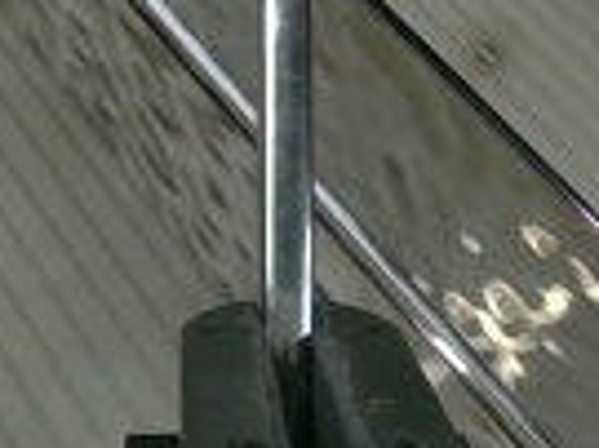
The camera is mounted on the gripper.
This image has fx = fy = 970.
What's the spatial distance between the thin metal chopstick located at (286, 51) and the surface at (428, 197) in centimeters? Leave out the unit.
15.0
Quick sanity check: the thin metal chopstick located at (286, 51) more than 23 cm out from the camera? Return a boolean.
False
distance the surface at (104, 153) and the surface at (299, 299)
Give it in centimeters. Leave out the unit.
19.3
